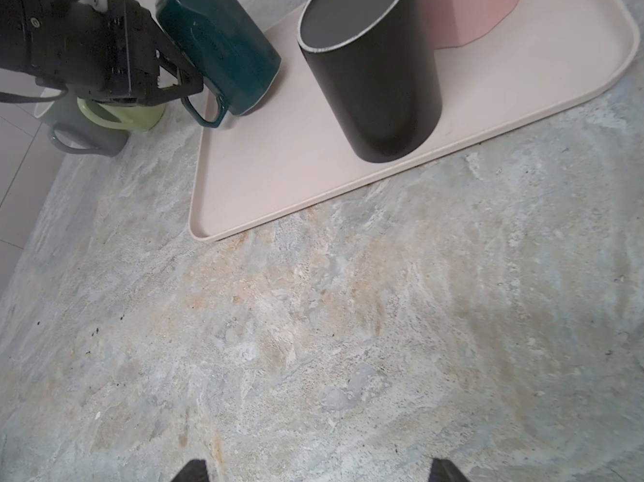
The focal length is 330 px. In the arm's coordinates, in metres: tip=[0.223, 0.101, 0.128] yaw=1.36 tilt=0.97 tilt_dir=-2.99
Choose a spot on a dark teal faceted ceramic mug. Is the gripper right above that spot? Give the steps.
Dark teal faceted ceramic mug: at (219, 44)
Going straight down, the gripper lands at: (417, 459)
Gap right in the picture ≈ -0.144 m
Gap up in the picture ≈ 0.360 m
Picture right, in the arm's axes = (cos(yaw), sin(yaw)) = (cos(1.36), sin(1.36)) = (0.209, 0.978)
Picture up, in the arm's axes = (-sin(yaw), cos(yaw)) = (-0.978, 0.209)
Move = gap right × picture right + gap up × picture up = -0.144 × (0.209, 0.978) + 0.360 × (-0.978, 0.209) = (-0.382, -0.066) m
Goal = tip + move = (0.223, 0.101) + (-0.382, -0.066) = (-0.159, 0.035) m
Length of the move = √((-0.382)² + (-0.066)²) = 0.388 m
Lined up (within 0.02 m)? 0.388 ≥ 0.02, so no
